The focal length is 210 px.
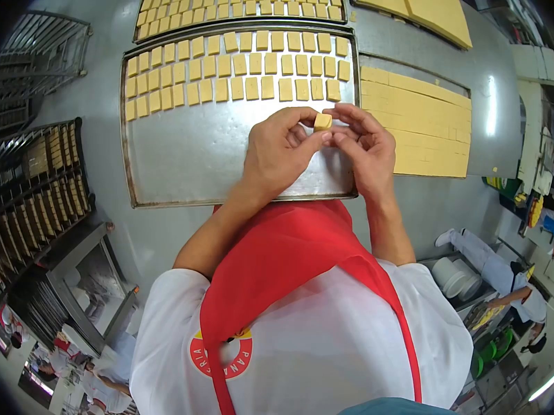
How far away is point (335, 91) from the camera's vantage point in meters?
0.311

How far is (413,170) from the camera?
0.492m

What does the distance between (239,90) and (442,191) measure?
67.48 inches

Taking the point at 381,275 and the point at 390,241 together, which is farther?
the point at 390,241

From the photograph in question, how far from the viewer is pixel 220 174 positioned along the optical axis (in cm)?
36.0

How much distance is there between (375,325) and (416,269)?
0.204 meters

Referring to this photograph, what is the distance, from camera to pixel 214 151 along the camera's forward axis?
1.139ft

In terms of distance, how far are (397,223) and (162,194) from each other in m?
0.418

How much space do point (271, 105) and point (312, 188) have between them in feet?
0.537

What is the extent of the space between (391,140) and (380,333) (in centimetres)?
23.7

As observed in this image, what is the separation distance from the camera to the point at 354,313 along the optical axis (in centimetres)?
19.1

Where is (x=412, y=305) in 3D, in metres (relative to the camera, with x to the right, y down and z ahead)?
(0.173, 0.124, 0.210)

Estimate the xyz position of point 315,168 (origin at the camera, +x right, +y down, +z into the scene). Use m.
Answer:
(0.067, -0.069, 0.369)

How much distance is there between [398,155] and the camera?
47.5cm

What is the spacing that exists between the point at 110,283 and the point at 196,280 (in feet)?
5.752

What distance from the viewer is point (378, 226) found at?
323mm

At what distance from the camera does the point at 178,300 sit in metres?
0.234

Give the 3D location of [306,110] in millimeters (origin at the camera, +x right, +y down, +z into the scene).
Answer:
(37, -124, 250)

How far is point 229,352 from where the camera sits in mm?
161
